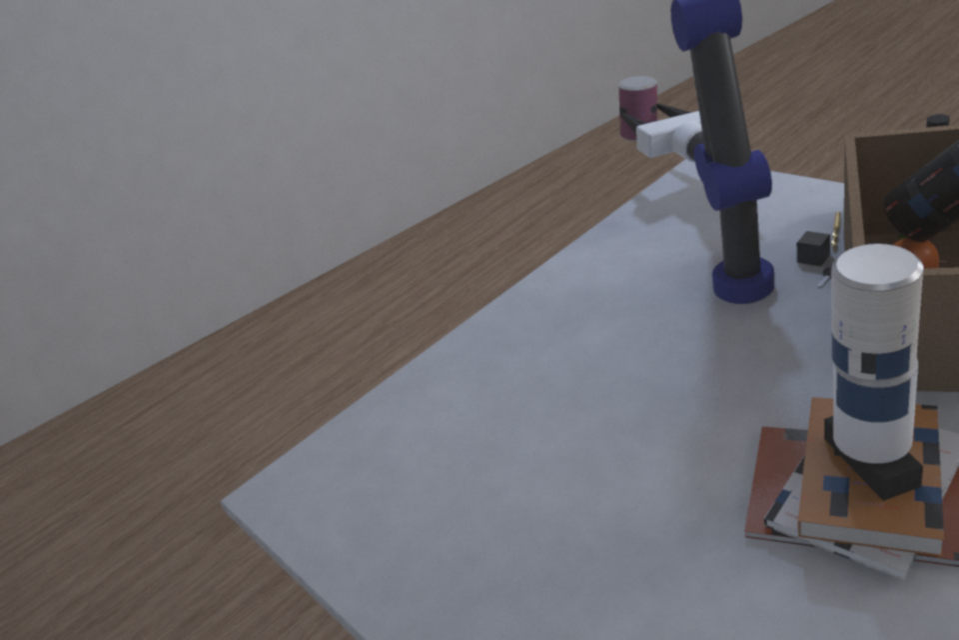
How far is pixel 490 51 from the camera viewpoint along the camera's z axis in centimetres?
362.0

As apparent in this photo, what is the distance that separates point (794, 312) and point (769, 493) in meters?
0.36

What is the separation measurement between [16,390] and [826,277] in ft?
9.28

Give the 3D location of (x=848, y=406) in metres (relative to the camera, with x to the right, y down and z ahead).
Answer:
(0.362, 0.085, 0.808)

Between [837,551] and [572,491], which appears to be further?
[572,491]

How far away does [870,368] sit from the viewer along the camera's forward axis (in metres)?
0.76

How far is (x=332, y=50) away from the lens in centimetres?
320.9

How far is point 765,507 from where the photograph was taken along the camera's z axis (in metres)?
0.91

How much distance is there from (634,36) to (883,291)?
11.942 ft

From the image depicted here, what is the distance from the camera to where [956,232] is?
1243 mm

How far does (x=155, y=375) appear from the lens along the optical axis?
3171 mm

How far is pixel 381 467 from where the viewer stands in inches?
44.28

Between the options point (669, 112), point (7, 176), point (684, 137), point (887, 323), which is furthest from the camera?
point (7, 176)

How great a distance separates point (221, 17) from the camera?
293.5 cm

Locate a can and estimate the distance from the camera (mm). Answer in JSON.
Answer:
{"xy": [875, 311], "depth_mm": 726}

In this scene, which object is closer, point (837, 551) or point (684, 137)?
point (837, 551)

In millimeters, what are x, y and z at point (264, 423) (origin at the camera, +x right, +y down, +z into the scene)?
(-720, 346, 2753)

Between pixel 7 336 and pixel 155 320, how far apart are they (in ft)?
1.65
